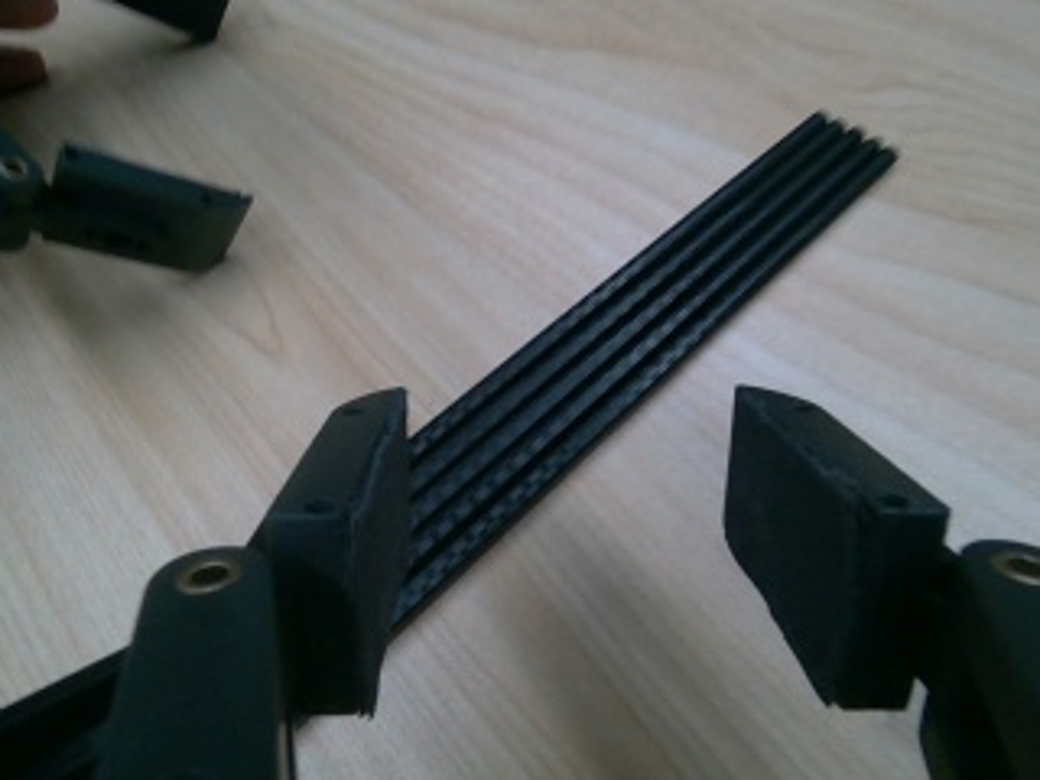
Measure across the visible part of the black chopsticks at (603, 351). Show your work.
Real size ≈ 2.7 cm
Edge pixels: (566, 312), (649, 399)
Apparent size = √((649 − 566)² + (399 − 312)²) = 120 px
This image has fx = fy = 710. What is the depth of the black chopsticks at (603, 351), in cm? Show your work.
Distance = focal length × real size / apparent size = 710 × 2.7 / 120 = 16.0 cm
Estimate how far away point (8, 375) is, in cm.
17.2
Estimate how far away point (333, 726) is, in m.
0.126
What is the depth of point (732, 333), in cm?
15.1
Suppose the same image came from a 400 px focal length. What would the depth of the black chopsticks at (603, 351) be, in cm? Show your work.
Distance = focal length × real size / apparent size = 400 × 2.7 / 120 = 9.0 cm
